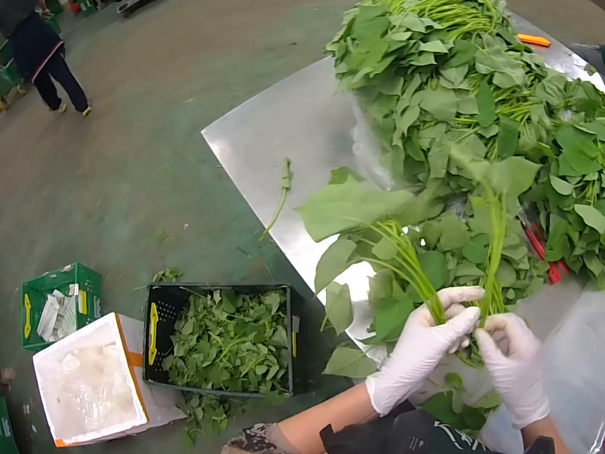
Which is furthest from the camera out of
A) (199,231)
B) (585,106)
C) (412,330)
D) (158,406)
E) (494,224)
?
(199,231)

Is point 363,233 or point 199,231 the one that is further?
point 199,231

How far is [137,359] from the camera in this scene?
40.53 inches

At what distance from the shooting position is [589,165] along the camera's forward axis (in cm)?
37.9

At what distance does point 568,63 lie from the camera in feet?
2.176

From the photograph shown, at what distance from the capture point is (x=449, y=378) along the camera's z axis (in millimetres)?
447

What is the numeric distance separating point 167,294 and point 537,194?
1280 mm

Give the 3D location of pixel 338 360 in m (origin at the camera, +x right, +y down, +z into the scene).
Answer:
(0.052, 0.214, 0.502)

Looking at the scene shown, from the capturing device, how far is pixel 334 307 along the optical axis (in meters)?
0.518

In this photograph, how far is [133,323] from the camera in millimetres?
1104

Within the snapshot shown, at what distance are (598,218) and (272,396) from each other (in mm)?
947

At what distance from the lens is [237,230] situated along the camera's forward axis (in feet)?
5.102

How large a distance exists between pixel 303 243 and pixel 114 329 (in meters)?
0.866

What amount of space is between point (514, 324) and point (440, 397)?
219mm

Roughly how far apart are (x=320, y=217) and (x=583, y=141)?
46.4 cm

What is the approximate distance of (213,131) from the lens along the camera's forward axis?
736 mm

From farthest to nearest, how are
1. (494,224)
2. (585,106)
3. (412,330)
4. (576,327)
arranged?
1. (585,106)
2. (576,327)
3. (412,330)
4. (494,224)

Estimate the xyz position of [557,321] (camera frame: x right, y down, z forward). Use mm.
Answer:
(433, 173, 434)

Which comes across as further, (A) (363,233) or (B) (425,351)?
(A) (363,233)

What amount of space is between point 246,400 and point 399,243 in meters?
1.119

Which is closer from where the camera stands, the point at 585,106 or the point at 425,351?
the point at 425,351

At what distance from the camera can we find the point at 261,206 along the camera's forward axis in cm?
64.2

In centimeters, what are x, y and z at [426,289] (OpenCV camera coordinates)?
(12.5, 6.5, 31.8)
